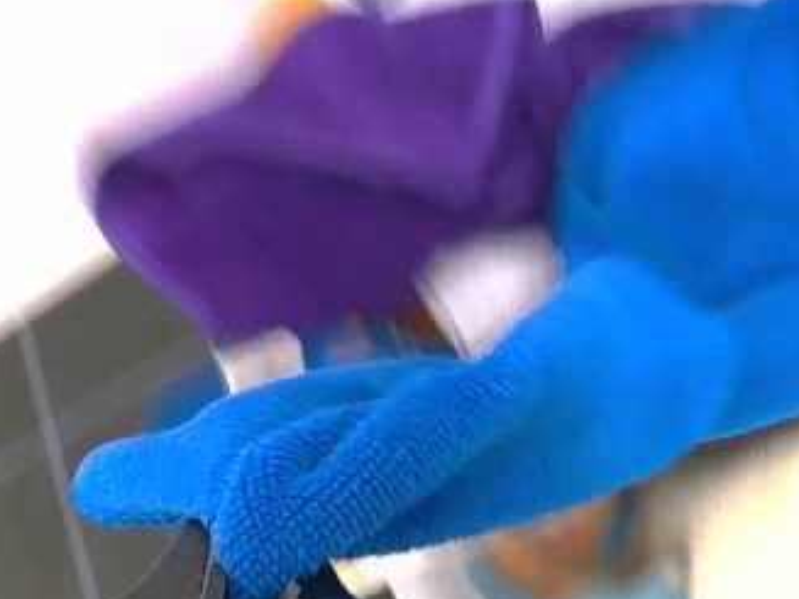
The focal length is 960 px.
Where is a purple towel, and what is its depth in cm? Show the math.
Position in the image: (294, 209)
Endpoints: (346, 12), (476, 230)
Apparent size = √((476 − 346)² + (230 − 12)²) = 254 px
Real size ≈ 8.7 cm
Distance from the camera = focal length × real size ÷ apparent size = 960 × 8.7 ÷ 254 = 32.9 cm
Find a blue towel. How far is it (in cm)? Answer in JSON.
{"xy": [792, 187], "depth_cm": 27.4}
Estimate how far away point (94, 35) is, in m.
0.440
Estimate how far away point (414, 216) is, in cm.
32.0
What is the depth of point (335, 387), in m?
0.159
